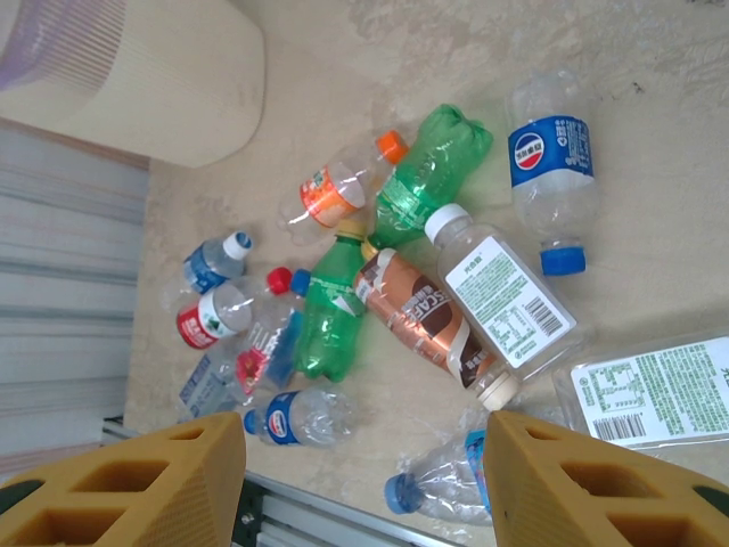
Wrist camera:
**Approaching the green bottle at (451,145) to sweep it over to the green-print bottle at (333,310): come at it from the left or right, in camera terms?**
right

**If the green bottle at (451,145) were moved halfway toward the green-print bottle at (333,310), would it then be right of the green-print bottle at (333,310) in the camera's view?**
yes

